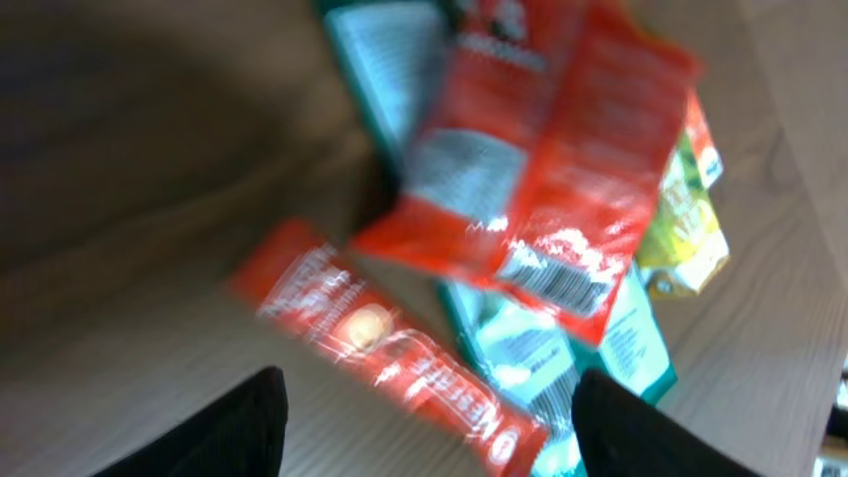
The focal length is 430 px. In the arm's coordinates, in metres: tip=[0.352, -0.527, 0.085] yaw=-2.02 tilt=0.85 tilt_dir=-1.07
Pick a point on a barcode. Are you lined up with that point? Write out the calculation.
Barcode: at (554, 280)
Going straight down, the gripper lands at: (303, 362)
Error right in the picture ~ 0.075 m
Error up in the picture ~ 0.032 m
Picture right, in the arm's axes = (cos(yaw), sin(yaw)) = (cos(-2.02), sin(-2.02)) = (-0.434, -0.901)
Picture up, in the arm's axes = (-sin(yaw), cos(yaw)) = (0.901, -0.434)
Move = error right * picture right + error up * picture up = 0.075 * (-0.434, -0.901) + 0.032 * (0.901, -0.434) = (-0.004, -0.081) m
Target = tip + move = (0.352, -0.527) + (-0.004, -0.081) = (0.348, -0.608) m
Distance to move = sqrt((-0.004)**2 + (-0.081)**2) = 0.081 m
Lined up (within 0.02 m)? 0.081 >= 0.02, so no
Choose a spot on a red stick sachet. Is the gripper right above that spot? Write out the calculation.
Red stick sachet: at (384, 351)
Going straight down, the gripper lands at: (303, 362)
Error right in the picture ~ 0.028 m
Error up in the picture ~ 0.004 m
Picture right, in the arm's axes = (cos(yaw), sin(yaw)) = (cos(-2.02), sin(-2.02)) = (-0.434, -0.901)
Picture up, in the arm's axes = (-sin(yaw), cos(yaw)) = (0.901, -0.434)
Move = error right * picture right + error up * picture up = 0.028 * (-0.434, -0.901) + 0.004 * (0.901, -0.434) = (-0.009, -0.027) m
Target = tip + move = (0.352, -0.527) + (-0.009, -0.027) = (0.343, -0.554) m
Distance to move = sqrt((-0.009)**2 + (-0.027)**2) = 0.028 m
Lined up (within 0.02 m)? 0.028 >= 0.02, so no
